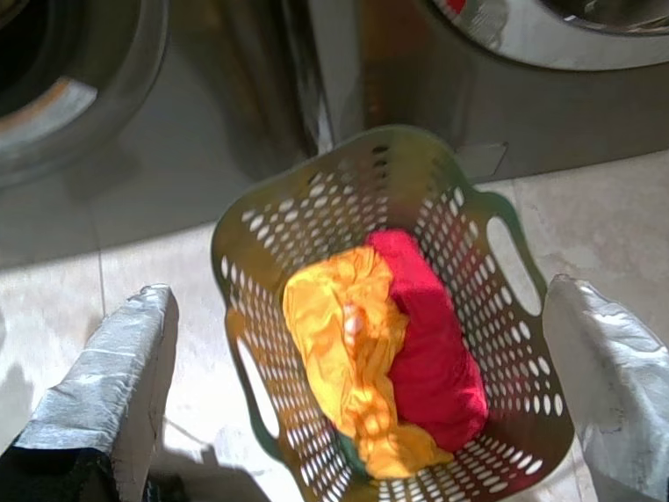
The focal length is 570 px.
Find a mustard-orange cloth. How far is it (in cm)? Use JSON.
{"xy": [345, 322], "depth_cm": 78.2}
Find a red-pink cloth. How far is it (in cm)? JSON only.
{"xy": [435, 372], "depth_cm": 72.2}
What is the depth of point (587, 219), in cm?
84.9
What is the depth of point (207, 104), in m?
0.593
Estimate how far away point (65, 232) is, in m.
0.806
